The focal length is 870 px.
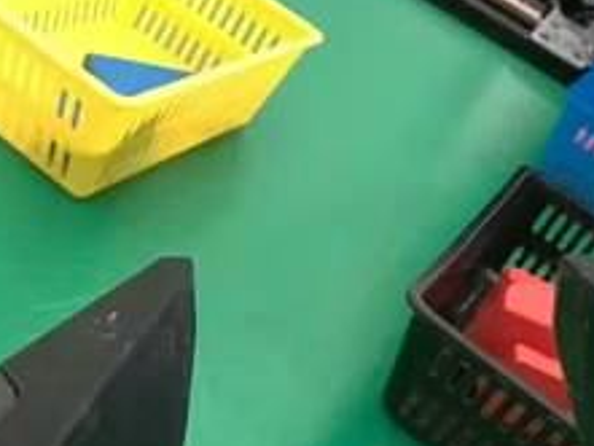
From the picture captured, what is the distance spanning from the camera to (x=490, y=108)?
0.580 metres

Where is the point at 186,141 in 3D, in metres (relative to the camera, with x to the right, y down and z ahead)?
(-0.047, -0.036, 0.374)

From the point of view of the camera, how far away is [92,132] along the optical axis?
0.300 meters

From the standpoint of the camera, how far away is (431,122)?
1.704ft

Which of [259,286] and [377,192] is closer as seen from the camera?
[259,286]

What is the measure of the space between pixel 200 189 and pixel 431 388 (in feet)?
0.430

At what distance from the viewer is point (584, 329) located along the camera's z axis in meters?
0.099

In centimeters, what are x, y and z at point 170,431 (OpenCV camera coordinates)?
(-1.3, 2.2, 9.4)

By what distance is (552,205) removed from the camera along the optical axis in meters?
0.394

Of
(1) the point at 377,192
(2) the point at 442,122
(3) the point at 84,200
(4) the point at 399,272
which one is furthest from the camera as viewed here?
(2) the point at 442,122

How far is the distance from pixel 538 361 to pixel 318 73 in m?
0.245

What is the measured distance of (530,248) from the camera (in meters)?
0.406

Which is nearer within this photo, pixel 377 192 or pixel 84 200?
pixel 84 200

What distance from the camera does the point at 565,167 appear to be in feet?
1.689

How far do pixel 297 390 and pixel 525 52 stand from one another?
478mm

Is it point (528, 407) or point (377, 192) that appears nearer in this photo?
point (528, 407)

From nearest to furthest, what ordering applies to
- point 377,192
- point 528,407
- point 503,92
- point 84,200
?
point 528,407, point 84,200, point 377,192, point 503,92

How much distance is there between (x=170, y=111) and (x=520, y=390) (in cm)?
16.1

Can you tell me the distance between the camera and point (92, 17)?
1.370 feet

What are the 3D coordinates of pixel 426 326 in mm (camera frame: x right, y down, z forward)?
(41, 32, 280)

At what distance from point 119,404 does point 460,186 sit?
0.412m

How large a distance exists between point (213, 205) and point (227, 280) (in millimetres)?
45

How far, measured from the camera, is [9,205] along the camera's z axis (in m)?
0.307
